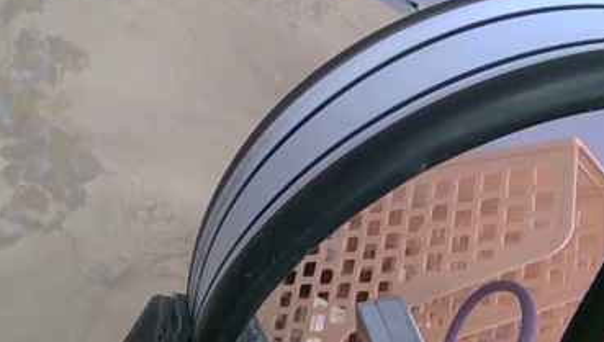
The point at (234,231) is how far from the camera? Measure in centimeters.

11.0

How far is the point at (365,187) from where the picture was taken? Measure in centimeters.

9.6

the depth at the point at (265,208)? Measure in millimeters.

105

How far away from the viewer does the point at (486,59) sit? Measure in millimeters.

103

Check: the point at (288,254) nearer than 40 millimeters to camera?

No.

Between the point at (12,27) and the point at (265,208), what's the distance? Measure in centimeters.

44.5

